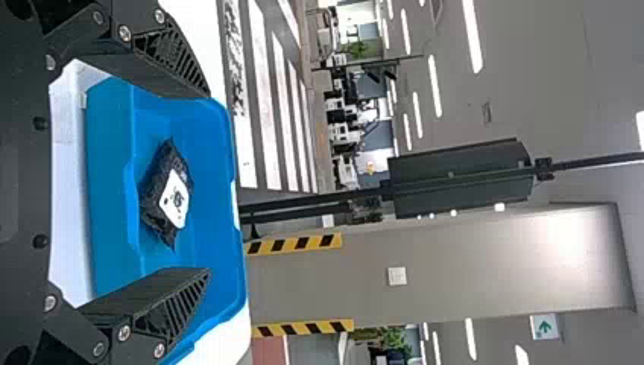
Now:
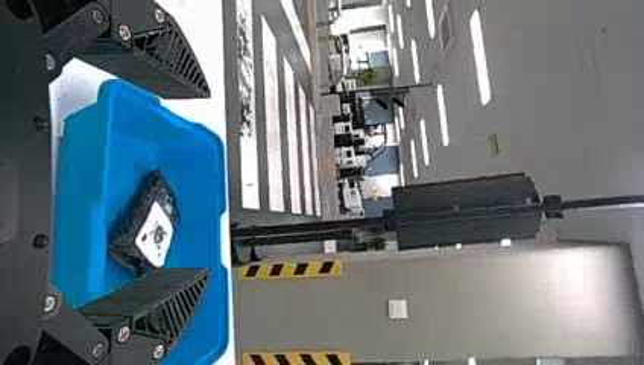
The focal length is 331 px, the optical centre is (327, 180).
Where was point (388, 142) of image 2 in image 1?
[380, 116]
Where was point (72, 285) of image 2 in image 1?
[111, 240]
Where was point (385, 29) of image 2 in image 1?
[373, 0]
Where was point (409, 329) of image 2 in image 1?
[408, 294]
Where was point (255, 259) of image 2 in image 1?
[256, 237]
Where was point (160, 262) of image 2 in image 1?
[180, 224]
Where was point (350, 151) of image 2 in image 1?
[343, 127]
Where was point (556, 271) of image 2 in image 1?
[548, 233]
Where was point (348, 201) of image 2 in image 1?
[344, 177]
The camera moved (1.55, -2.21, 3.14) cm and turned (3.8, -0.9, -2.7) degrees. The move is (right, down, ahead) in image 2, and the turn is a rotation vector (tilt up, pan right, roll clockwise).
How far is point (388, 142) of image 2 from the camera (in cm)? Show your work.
Match in image 1: (380, 116)
Lens distortion: small
Corrected for the turn = (380, 116) rotated by (-3.8, 0.9, 2.7) degrees = (387, 141)
Parallax in x = 387 − 388 = -1 px, too small to triangulate
Depth ≈ 840.7 cm
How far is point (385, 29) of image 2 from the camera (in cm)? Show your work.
Match in image 1: (373, 0)
Lens distortion: small
Corrected for the turn = (373, 0) rotated by (-3.8, 0.9, 2.7) degrees = (384, 29)
Parallax in x = 384 − 385 = -1 px, too small to triangulate
Depth ≈ 815.1 cm
